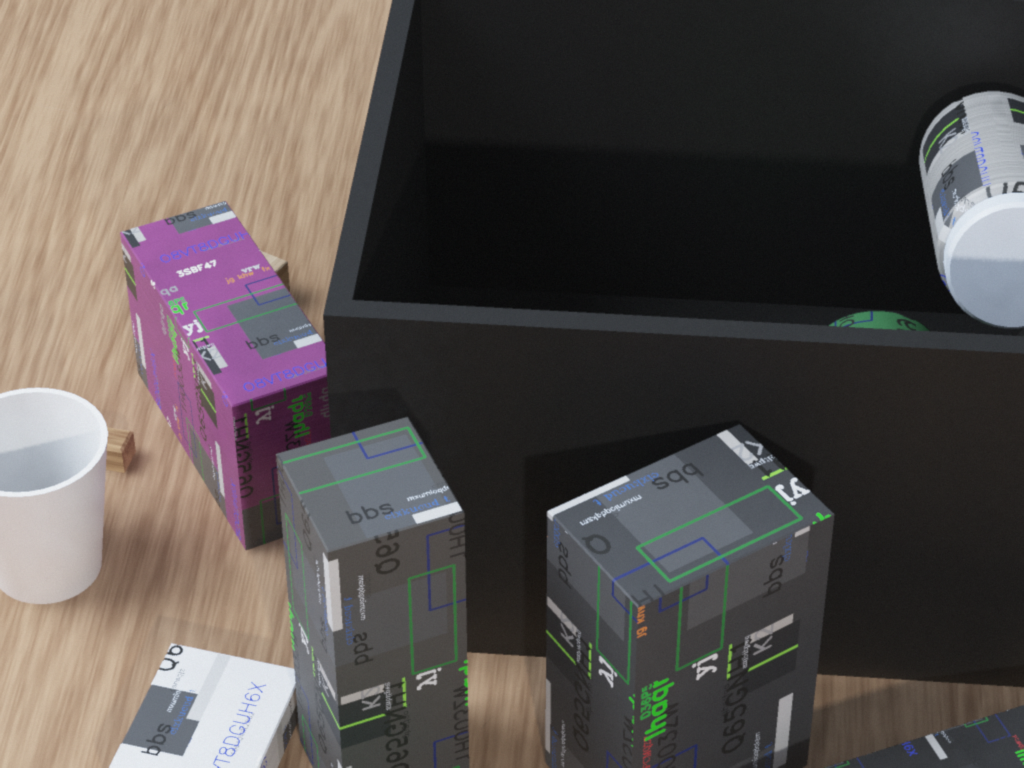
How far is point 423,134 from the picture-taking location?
4.890 ft

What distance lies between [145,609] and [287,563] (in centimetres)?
18.2

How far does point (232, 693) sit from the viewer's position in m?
1.299

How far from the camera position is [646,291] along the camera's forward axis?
1.559m

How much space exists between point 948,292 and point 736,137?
165 millimetres

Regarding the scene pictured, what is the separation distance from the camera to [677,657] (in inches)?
46.41

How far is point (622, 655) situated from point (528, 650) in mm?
182

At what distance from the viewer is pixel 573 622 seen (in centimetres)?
120.5

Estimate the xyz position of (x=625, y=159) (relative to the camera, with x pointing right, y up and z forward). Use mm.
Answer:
(64, 127, 1497)

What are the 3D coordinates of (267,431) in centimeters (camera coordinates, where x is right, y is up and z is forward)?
(-12.5, -2.4, 136.2)

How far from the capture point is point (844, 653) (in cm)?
133.0

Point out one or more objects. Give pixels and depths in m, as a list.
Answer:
- cup (59, 516): 1.332 m

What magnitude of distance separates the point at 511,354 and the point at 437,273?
352mm

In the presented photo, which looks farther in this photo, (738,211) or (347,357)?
(738,211)

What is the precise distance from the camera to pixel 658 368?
3.990 ft

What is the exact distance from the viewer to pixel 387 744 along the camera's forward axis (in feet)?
4.033

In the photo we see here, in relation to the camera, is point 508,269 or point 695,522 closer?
point 695,522

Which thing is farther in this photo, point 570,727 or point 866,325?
point 866,325
